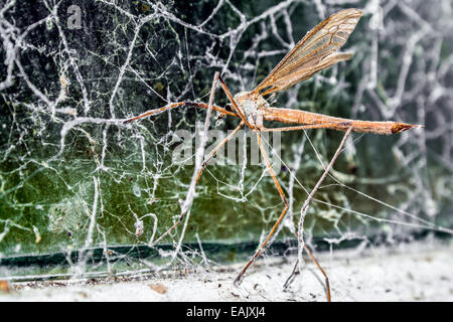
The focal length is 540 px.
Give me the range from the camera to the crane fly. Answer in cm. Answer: 7.5 centimeters
